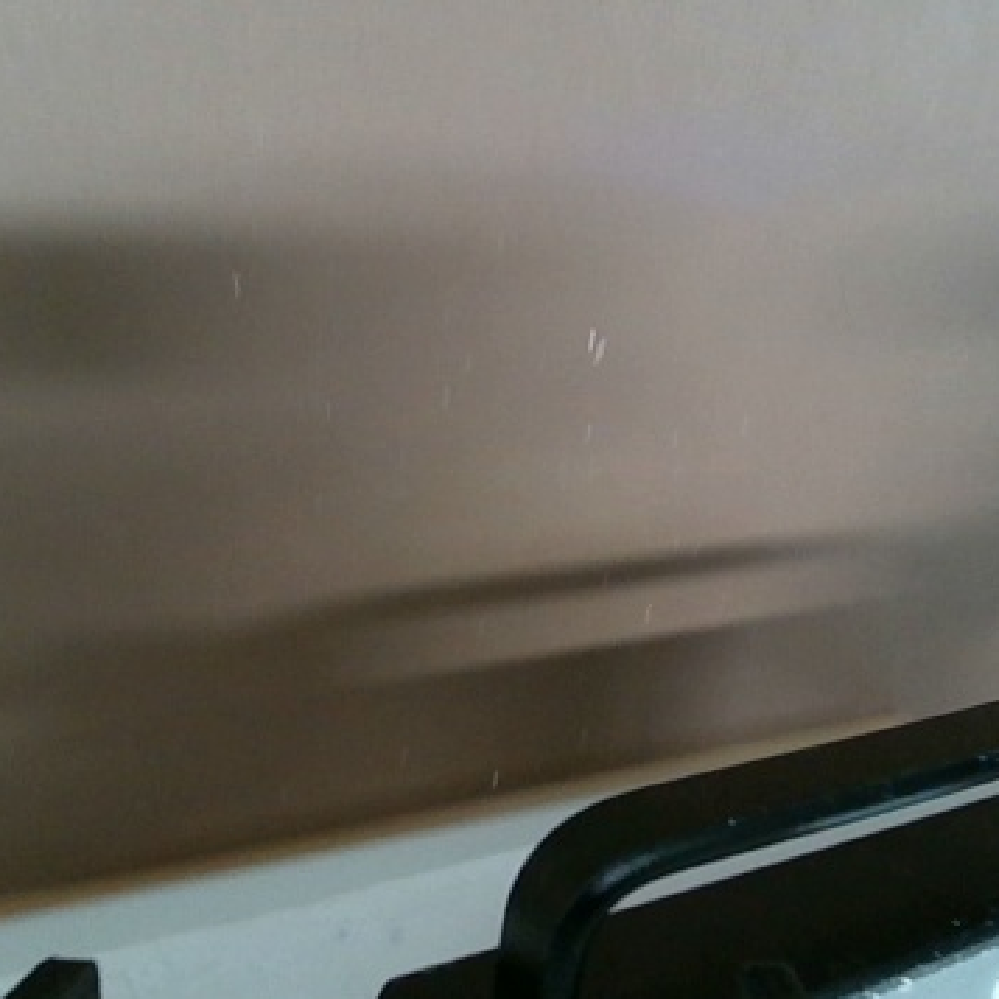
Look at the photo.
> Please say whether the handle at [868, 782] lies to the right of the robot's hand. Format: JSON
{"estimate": true}
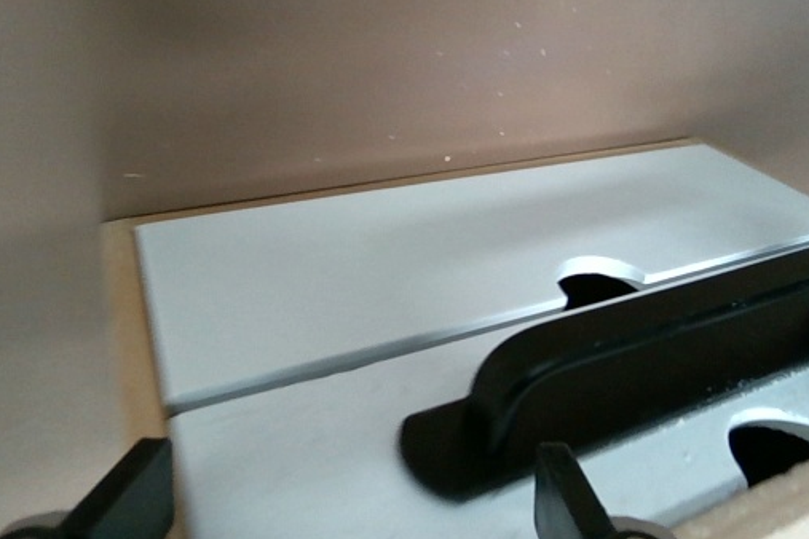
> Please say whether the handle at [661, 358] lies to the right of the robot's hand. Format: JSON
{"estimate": true}
